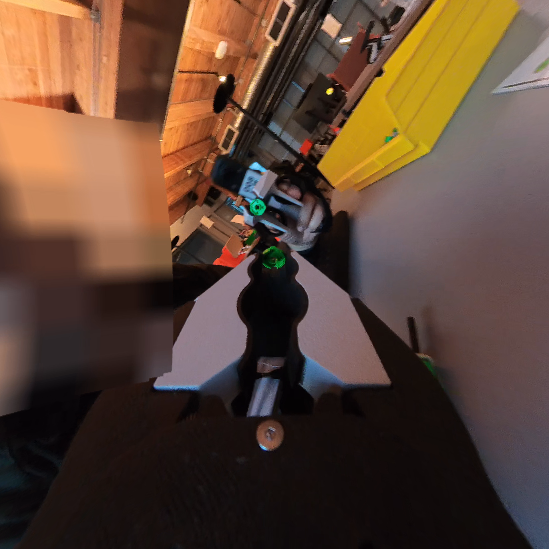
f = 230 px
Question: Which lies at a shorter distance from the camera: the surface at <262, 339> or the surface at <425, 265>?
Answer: the surface at <425, 265>

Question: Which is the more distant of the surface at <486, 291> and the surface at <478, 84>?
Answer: the surface at <478, 84>

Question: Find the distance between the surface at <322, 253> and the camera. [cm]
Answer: 40.3 cm

